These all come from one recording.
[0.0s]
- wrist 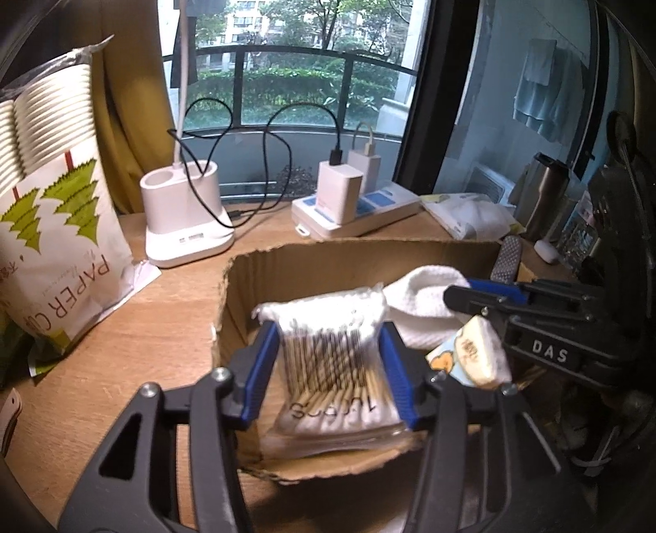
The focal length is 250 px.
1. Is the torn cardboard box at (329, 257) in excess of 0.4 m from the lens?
No.
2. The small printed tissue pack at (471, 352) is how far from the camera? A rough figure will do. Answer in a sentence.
The camera is 0.12 m from the small printed tissue pack at (471, 352).
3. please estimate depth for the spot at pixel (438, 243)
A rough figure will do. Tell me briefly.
Estimated at 0.19 m.
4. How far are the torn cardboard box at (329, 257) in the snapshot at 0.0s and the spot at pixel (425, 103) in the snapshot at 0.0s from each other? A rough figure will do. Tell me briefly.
Around 0.41 m.
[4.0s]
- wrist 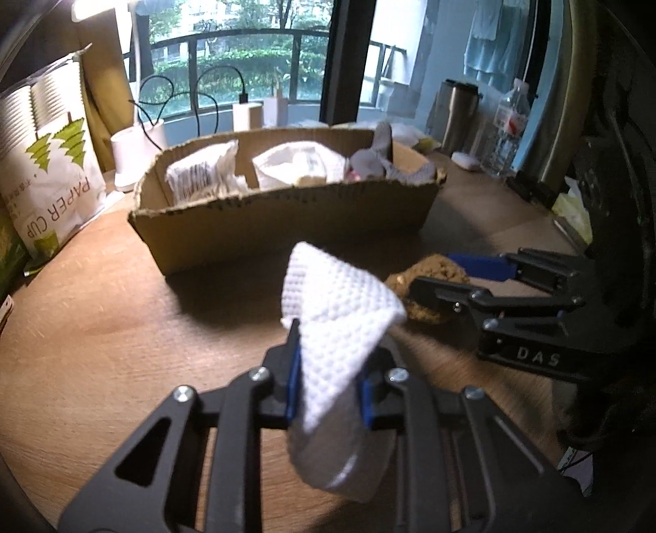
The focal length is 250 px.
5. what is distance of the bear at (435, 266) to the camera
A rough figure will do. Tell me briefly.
Roughly 0.17 m.
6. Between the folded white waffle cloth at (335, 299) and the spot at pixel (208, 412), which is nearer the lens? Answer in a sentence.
The spot at pixel (208, 412) is nearer the lens.
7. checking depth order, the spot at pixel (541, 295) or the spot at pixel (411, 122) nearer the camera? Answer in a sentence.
The spot at pixel (541, 295) is in front.
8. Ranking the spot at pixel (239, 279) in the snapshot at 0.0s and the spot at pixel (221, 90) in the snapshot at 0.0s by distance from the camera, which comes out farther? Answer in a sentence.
The spot at pixel (221, 90) in the snapshot at 0.0s lies farther out.
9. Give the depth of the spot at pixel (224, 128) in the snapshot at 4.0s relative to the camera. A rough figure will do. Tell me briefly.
Roughly 1.56 m from the viewpoint.
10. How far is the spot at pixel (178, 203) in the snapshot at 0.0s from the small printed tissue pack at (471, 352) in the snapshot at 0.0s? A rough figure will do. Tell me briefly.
Straight line: 0.28 m.
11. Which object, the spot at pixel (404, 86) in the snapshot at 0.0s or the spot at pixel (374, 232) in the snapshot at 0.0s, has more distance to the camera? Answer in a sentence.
I'd go with the spot at pixel (404, 86) in the snapshot at 0.0s.
